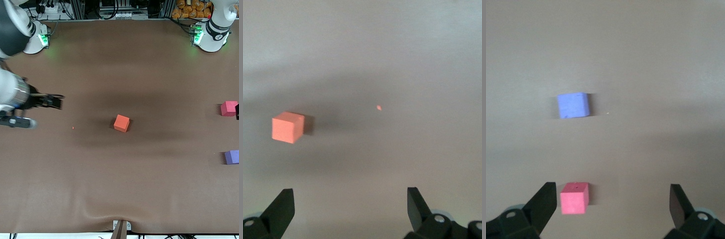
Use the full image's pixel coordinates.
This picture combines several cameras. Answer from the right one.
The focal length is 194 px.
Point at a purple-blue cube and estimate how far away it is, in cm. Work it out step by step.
Location: (572, 105)
Edges: (572, 93), (574, 117)
Span in the image = √((574 - 572)² + (117 - 93)²) = 24 px
Actual span ≈ 6.0 cm
Depth = focal length × actual span / span in the image = 194 × 6.0 / 24 = 48.5 cm
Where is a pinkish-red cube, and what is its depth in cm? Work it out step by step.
Location: (574, 197)
Edges: (560, 198), (589, 198)
Span in the image = 589 - 560 = 29 px
Actual span ≈ 7.5 cm
Depth = focal length × actual span / span in the image = 194 × 7.5 / 29 = 50.2 cm
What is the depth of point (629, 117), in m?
0.531
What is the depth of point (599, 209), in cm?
56.1
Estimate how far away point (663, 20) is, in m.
0.502
